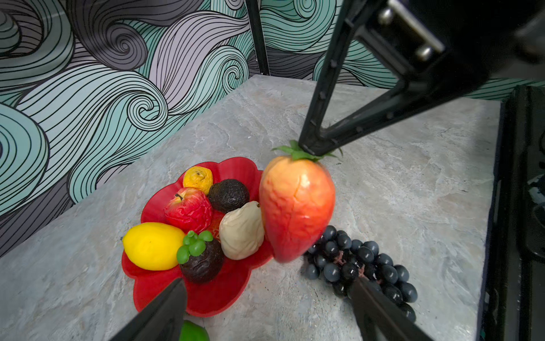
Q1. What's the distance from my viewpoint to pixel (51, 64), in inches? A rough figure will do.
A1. 16 in

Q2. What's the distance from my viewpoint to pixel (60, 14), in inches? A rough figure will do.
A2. 15 in

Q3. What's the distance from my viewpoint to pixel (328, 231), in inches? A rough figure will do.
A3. 10 in

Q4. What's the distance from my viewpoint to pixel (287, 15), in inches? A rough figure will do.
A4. 25 in

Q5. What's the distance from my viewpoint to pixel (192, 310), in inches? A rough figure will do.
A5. 9 in

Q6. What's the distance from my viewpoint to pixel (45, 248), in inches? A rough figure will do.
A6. 16 in

